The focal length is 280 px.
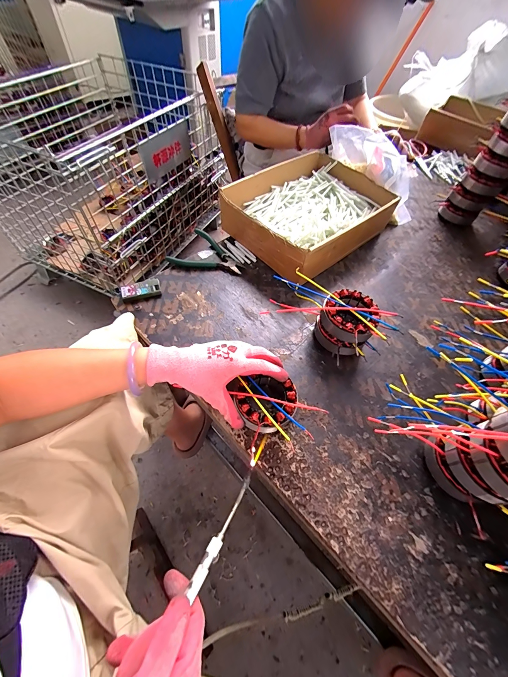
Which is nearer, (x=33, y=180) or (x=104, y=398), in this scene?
(x=104, y=398)

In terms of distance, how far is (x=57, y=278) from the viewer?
124.5cm

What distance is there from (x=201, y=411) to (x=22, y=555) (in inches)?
17.02

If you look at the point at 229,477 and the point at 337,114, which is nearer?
the point at 337,114

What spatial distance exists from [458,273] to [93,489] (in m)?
0.78

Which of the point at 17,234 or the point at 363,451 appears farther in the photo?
the point at 17,234

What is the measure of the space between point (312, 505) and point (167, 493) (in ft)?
2.06

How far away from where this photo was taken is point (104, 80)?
1.18 metres

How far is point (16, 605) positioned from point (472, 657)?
452mm

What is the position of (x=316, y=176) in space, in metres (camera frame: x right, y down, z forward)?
(0.150, -0.388, 0.663)

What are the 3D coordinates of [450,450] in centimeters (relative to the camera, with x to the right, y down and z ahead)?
(23.8, 13.6, 33.4)

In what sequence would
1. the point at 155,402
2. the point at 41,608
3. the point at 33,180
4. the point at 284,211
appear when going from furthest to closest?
the point at 33,180 → the point at 284,211 → the point at 155,402 → the point at 41,608

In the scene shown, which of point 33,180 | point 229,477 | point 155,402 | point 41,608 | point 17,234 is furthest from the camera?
point 17,234

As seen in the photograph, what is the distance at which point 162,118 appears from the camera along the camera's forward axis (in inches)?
42.15

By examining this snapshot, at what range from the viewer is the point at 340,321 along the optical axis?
40.8 cm

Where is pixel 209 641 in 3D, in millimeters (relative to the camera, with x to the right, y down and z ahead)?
(-56, 378, 344)

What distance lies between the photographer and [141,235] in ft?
3.33

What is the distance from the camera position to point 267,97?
0.80 meters

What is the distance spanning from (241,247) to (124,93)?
4.435 ft

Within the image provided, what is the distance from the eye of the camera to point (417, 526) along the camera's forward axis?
1.090 feet

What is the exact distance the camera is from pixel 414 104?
1.08 metres

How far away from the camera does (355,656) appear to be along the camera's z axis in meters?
0.64

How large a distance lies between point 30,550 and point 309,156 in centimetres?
83.0
